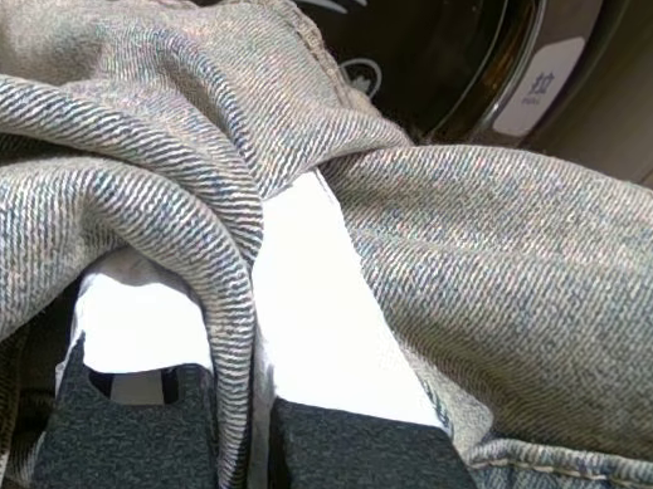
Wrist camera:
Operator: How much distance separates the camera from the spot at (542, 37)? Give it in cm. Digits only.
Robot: 66.2
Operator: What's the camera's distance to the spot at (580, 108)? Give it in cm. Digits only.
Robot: 75.2
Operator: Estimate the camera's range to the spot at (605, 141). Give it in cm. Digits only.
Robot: 79.4
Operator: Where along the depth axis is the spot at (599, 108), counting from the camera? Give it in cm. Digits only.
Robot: 76.0
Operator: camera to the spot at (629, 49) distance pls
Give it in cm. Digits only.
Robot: 71.0
